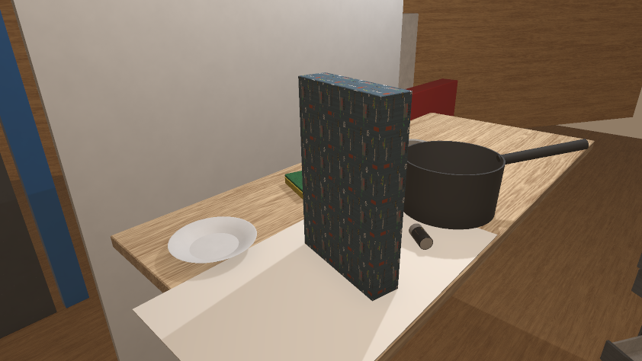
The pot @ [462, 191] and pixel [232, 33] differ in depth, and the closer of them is the pot @ [462, 191].
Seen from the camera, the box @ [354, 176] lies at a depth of 556mm.
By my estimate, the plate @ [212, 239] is 752mm from the camera.
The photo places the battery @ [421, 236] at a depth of 713mm.
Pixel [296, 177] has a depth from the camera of 968mm.
